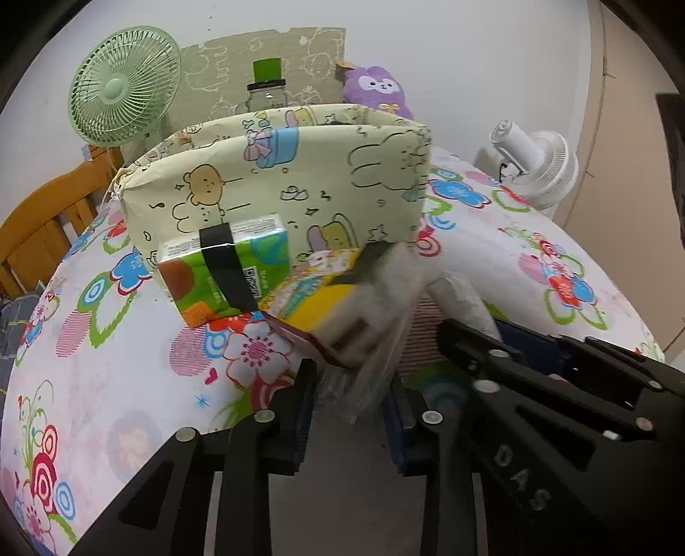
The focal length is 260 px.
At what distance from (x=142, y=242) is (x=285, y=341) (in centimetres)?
10.9

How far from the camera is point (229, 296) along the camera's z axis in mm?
142

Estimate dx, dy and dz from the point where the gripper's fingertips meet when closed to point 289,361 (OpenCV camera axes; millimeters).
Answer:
(-30, -1, 6)

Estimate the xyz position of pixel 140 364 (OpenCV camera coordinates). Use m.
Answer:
(-0.133, 0.043, 0.129)

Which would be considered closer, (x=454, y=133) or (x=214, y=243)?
(x=214, y=243)

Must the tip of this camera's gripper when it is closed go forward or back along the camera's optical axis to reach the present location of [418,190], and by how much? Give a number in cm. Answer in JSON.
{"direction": "forward", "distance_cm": 2.8}

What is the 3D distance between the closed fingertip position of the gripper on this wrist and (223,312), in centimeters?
8.1

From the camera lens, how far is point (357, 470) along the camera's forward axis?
0.322ft

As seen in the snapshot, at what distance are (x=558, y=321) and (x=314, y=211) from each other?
193 millimetres

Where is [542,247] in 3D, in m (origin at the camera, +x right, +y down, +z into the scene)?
(0.209, -0.054, 0.218)

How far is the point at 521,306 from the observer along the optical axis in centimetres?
16.3

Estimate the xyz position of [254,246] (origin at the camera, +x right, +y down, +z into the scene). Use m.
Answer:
(-0.046, -0.027, 0.127)

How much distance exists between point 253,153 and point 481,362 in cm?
14.1

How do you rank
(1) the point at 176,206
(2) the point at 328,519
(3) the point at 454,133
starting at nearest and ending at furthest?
(2) the point at 328,519 < (1) the point at 176,206 < (3) the point at 454,133

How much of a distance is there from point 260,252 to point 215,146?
0.204ft

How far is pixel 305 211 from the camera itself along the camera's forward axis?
0.485 feet

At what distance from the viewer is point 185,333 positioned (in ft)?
0.482

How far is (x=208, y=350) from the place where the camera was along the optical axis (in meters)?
0.139

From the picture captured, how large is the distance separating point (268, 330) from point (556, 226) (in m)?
0.365

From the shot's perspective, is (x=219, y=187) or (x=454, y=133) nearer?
(x=219, y=187)

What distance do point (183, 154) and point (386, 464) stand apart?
0.585 ft

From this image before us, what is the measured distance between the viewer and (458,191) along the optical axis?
0.295 metres

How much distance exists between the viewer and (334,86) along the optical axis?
18.39 inches

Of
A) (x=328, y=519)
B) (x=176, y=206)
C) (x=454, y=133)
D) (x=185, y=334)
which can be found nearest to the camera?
(x=328, y=519)

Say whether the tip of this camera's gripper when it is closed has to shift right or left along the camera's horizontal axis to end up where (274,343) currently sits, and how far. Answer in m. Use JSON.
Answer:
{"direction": "left", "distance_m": 0.040}

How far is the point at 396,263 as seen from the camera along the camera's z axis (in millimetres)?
95
